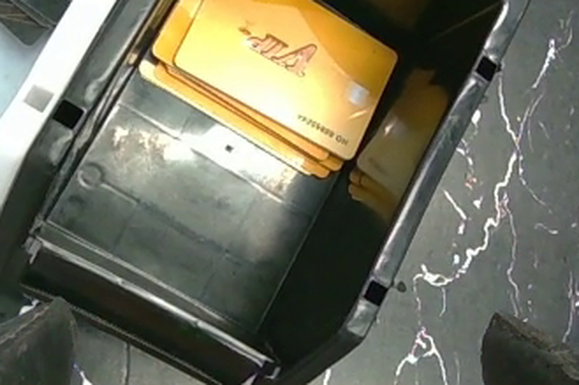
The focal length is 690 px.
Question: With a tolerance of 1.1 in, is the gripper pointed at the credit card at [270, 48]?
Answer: No.

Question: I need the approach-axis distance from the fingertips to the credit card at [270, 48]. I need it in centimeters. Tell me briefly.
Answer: The approach depth from the fingertips to the credit card at [270, 48] is about 16.2 cm.

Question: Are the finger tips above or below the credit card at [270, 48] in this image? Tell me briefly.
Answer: In the image, the finger tips are below the credit card at [270, 48].

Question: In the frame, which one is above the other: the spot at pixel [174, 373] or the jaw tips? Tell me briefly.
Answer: The jaw tips appear above the spot at pixel [174, 373] in the frame.

